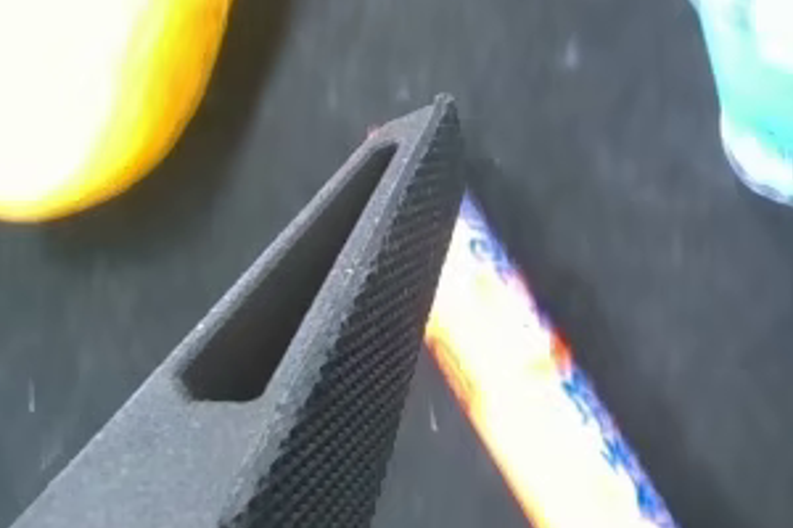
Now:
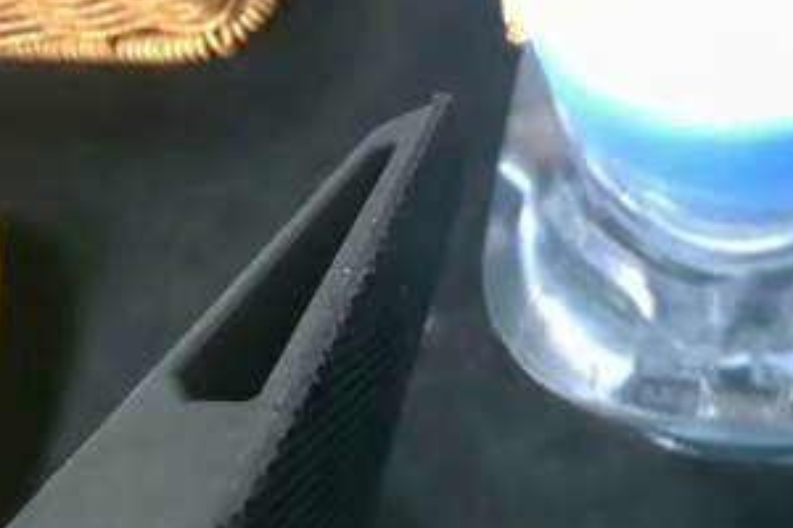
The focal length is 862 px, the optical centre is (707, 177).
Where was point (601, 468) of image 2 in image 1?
[691, 198]
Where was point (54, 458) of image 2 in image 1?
[264, 109]
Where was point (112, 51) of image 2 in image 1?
out of view
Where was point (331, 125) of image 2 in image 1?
out of view
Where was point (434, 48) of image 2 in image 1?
out of view
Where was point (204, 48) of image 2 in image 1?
out of view
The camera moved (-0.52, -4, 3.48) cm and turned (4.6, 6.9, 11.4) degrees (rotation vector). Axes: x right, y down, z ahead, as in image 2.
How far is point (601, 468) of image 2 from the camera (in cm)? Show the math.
Same point in image 1: (691, 198)
Lens distortion: small
Corrected for the turn = (691, 198) rotated by (-4.6, -6.9, -11.4) degrees = (598, 281)
Shift in y = 281 - 468 = -187 px
Pixels from centre = 281 - 177 = 104 px
Depth = (focal length * move down - pixels from centre * move ahead) / shift = (862 * (-4) - 104 * 3.48) / (-187) = (-3448 - 361.92) / (-187) = -3809.92 / (-187) = 20.4 cm
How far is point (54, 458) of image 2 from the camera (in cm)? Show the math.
Same point in image 1: (264, 109)
Lens distortion: too large to triangulate
Estimated depth: about 21.1 cm
